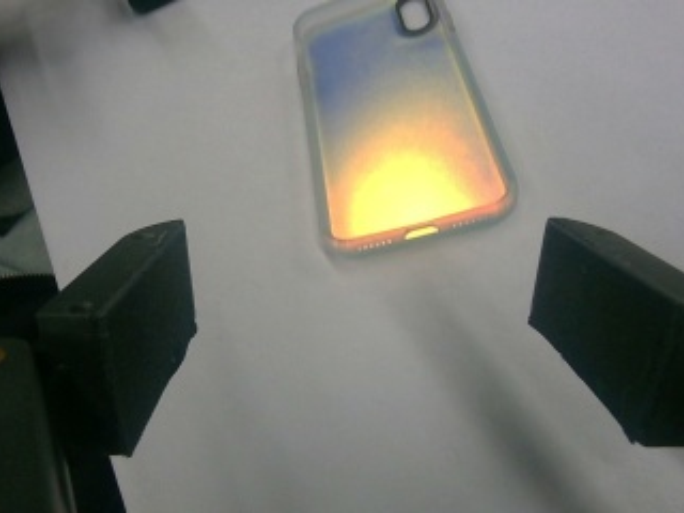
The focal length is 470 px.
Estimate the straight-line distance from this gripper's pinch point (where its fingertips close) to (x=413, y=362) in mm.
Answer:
50

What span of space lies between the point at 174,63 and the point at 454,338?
231mm

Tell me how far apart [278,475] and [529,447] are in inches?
3.01

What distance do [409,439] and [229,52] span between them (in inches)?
8.85

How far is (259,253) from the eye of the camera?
19.0 cm

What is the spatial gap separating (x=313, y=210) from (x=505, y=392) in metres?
0.100

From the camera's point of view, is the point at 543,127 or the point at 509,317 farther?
the point at 543,127

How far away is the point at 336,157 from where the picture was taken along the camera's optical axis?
201 millimetres

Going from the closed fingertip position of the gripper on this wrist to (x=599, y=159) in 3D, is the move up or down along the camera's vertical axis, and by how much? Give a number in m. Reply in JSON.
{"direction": "up", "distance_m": 0.043}

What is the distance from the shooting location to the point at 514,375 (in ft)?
0.462

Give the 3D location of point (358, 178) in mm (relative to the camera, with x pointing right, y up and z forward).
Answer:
(7, 32, 193)

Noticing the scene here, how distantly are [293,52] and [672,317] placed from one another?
22.1 cm

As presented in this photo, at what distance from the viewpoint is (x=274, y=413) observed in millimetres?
157

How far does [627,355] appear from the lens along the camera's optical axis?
0.080m

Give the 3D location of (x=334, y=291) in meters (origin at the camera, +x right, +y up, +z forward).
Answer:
(-0.003, -0.013, 0.172)

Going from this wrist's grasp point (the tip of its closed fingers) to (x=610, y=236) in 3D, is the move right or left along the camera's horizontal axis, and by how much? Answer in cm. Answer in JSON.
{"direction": "right", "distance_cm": 4.7}

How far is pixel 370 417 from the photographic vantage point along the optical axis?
5.81 inches

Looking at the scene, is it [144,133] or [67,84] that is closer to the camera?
[144,133]

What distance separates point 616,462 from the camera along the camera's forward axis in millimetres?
124

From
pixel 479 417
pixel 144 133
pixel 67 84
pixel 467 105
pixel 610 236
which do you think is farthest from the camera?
pixel 67 84

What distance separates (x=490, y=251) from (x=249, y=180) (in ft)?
0.363

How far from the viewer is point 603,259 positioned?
85 millimetres

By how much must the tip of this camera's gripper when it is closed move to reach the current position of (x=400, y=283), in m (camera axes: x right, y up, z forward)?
(0.015, -0.001, 0.053)

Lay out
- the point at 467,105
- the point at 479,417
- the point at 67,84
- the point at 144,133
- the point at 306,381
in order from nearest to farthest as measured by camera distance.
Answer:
1. the point at 479,417
2. the point at 306,381
3. the point at 467,105
4. the point at 144,133
5. the point at 67,84

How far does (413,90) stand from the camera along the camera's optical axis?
20.6 cm

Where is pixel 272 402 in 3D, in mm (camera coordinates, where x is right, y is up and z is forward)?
(-24, -51, 159)

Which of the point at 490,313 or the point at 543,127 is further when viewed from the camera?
the point at 543,127
